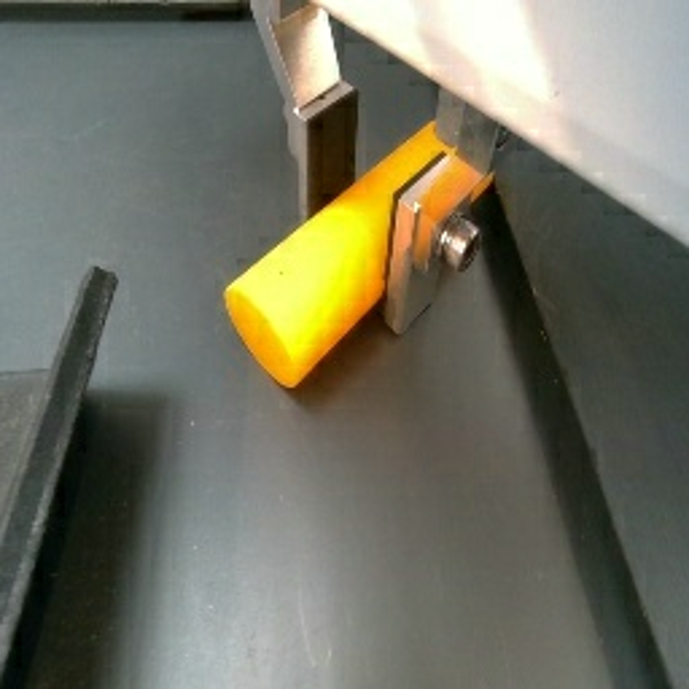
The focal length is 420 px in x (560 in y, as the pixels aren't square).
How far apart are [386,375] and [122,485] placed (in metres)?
0.079

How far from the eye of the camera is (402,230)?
0.114 meters

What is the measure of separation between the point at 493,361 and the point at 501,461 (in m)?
0.027

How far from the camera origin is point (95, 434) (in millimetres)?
121

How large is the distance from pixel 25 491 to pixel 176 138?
6.03 inches

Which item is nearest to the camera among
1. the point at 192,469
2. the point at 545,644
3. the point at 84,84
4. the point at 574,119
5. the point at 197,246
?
the point at 574,119

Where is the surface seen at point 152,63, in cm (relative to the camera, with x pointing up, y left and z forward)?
(11.8, 10.2, 23.1)

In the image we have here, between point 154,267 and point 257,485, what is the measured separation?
7.9cm

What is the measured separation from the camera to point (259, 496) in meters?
0.113

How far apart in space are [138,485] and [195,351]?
3.6 cm

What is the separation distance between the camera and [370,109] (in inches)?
8.17

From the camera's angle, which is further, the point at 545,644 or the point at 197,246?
the point at 197,246

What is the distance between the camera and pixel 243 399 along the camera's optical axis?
128 mm

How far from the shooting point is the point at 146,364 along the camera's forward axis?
133mm

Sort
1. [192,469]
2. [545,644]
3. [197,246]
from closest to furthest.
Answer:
1. [545,644]
2. [192,469]
3. [197,246]

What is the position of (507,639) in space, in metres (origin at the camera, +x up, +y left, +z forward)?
(-0.051, -0.040, 0.097)

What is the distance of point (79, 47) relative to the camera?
0.240 meters

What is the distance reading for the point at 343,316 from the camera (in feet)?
0.412

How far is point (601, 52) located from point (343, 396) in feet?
0.292

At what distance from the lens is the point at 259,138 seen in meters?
0.195

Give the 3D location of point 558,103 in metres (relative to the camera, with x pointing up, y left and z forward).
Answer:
(0.028, -0.034, 0.064)

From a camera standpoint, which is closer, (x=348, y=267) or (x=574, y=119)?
(x=574, y=119)

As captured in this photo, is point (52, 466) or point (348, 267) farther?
point (348, 267)
